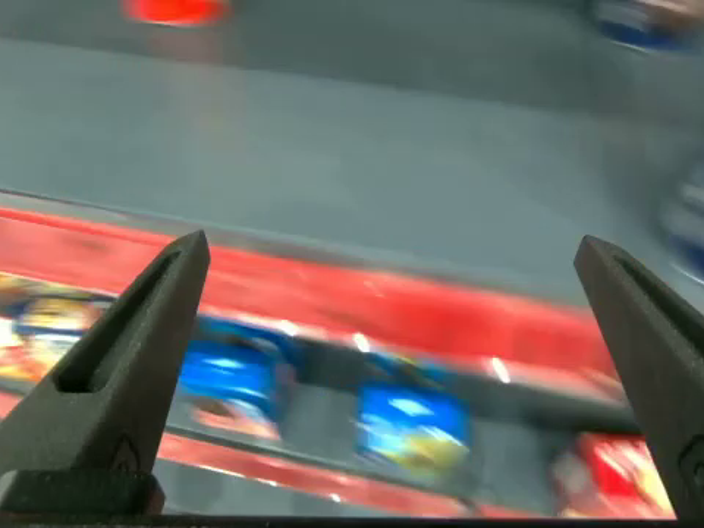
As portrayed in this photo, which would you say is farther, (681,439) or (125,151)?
(125,151)

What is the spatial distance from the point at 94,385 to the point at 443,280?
177 mm

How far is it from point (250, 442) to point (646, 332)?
0.519 metres

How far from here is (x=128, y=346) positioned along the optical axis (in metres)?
0.086

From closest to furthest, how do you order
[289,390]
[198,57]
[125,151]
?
[125,151]
[198,57]
[289,390]

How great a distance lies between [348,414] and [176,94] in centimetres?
39.7

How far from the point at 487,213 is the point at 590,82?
142 mm

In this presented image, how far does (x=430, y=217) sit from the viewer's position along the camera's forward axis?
0.818ft

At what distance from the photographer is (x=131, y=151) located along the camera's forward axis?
0.278 meters

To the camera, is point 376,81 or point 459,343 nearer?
point 459,343

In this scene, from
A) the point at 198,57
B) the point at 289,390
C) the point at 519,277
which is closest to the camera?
the point at 519,277

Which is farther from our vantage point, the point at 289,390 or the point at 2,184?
the point at 289,390

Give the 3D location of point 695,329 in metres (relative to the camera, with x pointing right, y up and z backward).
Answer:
(0.064, -0.012, -0.088)

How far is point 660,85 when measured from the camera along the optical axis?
0.309 m

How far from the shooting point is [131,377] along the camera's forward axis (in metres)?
0.080

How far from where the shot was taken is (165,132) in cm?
28.8

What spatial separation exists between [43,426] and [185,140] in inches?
9.48

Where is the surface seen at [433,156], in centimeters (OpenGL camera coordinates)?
(4.7, 6.2, -27.5)

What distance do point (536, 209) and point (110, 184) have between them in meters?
0.229

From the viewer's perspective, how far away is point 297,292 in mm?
253

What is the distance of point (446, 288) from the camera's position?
0.771ft

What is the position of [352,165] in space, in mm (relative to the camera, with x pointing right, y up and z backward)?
(1, 56, -271)

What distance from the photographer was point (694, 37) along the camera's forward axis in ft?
1.119
